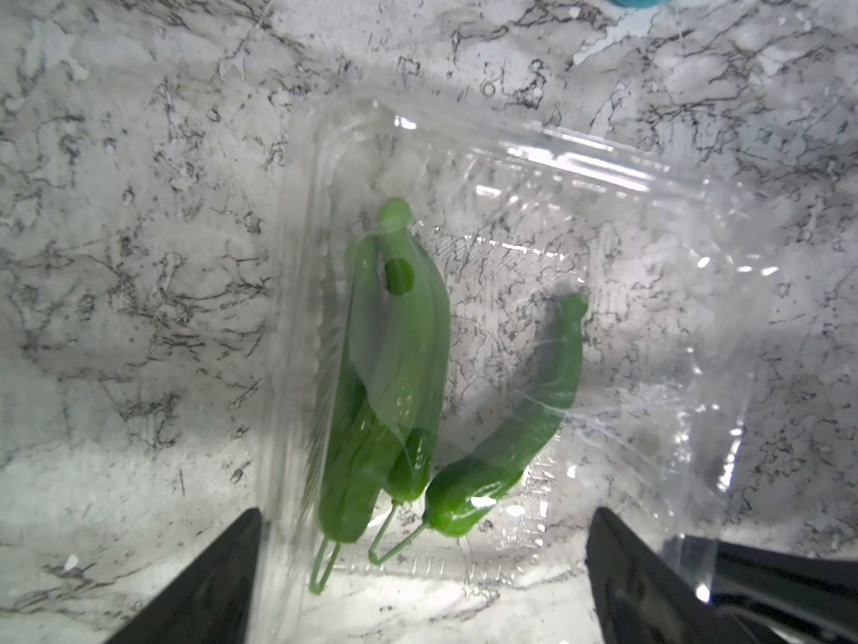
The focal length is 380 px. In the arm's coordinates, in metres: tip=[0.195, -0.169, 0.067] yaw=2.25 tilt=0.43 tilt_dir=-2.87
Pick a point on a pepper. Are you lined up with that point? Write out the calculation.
Pepper: at (500, 453)
Spot straight below the gripper: (392, 433)
Offset right in the picture ≈ 0.043 m
Offset up in the picture ≈ -0.008 m
Picture right, in the arm's axes = (cos(yaw), sin(yaw)) = (cos(2.25), sin(2.25)) = (-0.628, 0.778)
Picture up, in the arm's axes = (-sin(yaw), cos(yaw)) = (-0.778, -0.628)
Move = offset right × picture right + offset up × picture up = 0.043 × (-0.628, 0.778) + (-0.008) × (-0.778, -0.628) = (-0.021, 0.038) m
Target = tip + move = (0.195, -0.169) + (-0.021, 0.038) = (0.174, -0.131) m
Distance to move = √((-0.021)² + 0.038²) = 0.043 m
Lined up (within 0.02 m)? 0.043 ≥ 0.02, so no
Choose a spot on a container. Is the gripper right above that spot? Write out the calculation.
Container: at (549, 212)
Spot straight below the gripper: (392, 433)
Offset right in the picture ≈ 0.066 m
Offset up in the picture ≈ 0.085 m
Picture right, in the arm's axes = (cos(yaw), sin(yaw)) = (cos(2.25), sin(2.25)) = (-0.628, 0.778)
Picture up, in the arm's axes = (-sin(yaw), cos(yaw)) = (-0.778, -0.628)
Move = offset right × picture right + offset up × picture up = 0.066 × (-0.628, 0.778) + 0.085 × (-0.778, -0.628) = (-0.108, -0.002) m
Target = tip + move = (0.195, -0.169) + (-0.108, -0.002) = (0.087, -0.171) m
Distance to move = √((-0.108)² + (-0.002)²) = 0.108 m
Lined up (within 0.02 m)? 0.108 ≥ 0.02, so no
